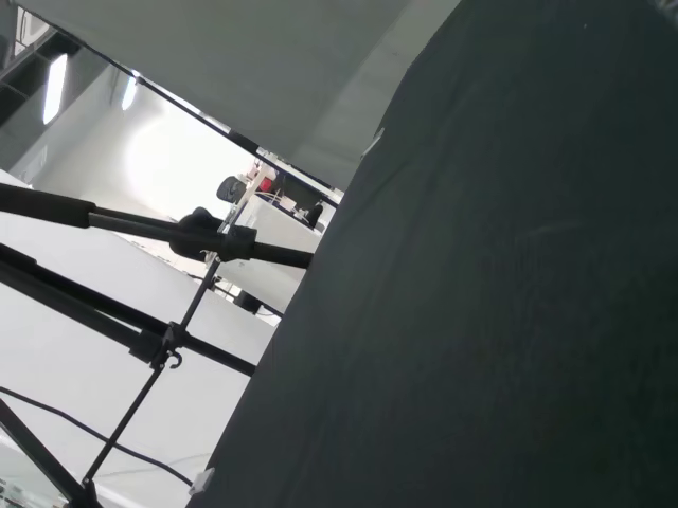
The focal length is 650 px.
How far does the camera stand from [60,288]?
2.678 ft

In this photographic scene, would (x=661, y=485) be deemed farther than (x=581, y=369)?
No

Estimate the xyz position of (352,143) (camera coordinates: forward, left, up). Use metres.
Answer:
(2.204, -0.035, 0.382)

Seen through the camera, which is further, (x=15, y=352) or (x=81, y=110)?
(x=81, y=110)

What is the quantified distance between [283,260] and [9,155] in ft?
20.274

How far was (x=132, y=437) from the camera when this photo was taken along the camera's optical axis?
1937 millimetres

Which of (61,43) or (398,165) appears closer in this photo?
(398,165)

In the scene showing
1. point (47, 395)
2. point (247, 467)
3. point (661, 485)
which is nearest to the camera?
point (661, 485)

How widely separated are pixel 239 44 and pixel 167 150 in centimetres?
454.7

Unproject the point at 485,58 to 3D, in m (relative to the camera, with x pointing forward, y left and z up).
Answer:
(0.481, -0.106, 0.145)

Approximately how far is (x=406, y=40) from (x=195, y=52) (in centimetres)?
65.7

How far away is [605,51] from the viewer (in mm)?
284

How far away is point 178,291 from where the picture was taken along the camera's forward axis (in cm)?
254.0

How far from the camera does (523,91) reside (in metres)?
0.355

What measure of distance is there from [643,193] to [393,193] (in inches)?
12.29

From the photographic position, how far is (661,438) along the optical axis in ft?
0.448

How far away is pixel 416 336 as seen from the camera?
0.289 meters

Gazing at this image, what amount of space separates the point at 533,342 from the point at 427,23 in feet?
5.749

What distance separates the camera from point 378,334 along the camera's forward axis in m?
0.338

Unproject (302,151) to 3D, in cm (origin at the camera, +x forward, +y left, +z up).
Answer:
(227.8, 13.9, 36.5)

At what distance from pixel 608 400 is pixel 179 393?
2076 millimetres

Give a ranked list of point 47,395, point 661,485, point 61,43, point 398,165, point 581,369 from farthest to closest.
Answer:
point 61,43 → point 47,395 → point 398,165 → point 581,369 → point 661,485

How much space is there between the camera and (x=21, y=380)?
1843 millimetres
